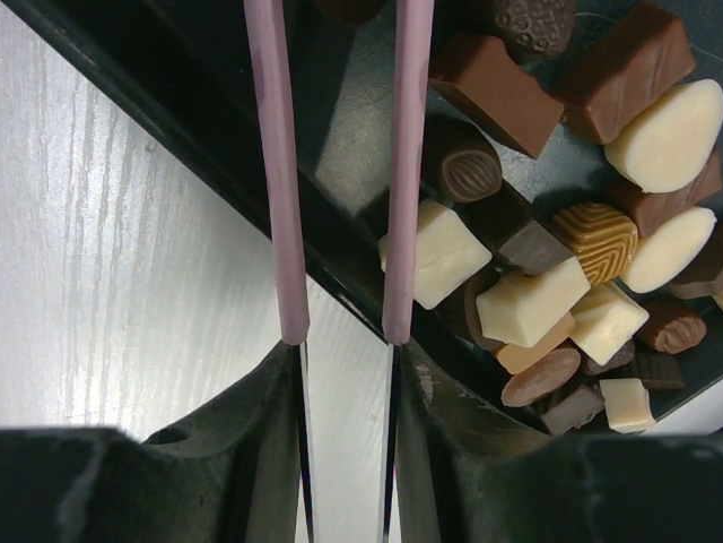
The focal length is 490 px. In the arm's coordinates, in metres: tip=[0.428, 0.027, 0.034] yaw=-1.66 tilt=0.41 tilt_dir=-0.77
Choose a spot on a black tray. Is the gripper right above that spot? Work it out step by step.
Black tray: pixel (158, 50)
Where the gripper would land: (330, 293)
Offset right in the picture ≈ -0.038 m
Offset up in the picture ≈ 0.080 m
Picture right, in the arm's axes = (cos(yaw), sin(yaw)) = (cos(-1.66), sin(-1.66)) = (-0.089, -0.996)
Picture up, in the arm's axes = (-sin(yaw), cos(yaw)) = (0.996, -0.089)
Move = offset right * picture right + offset up * picture up = -0.038 * (-0.089, -0.996) + 0.080 * (0.996, -0.089) = (0.083, 0.031) m
Target = tip + move = (0.428, 0.027) + (0.083, 0.031) = (0.511, 0.058) m
Length of the move = sqrt(0.083^2 + 0.031^2) = 0.089 m
Lined up (within 0.02 m)? 0.089 >= 0.02, so no
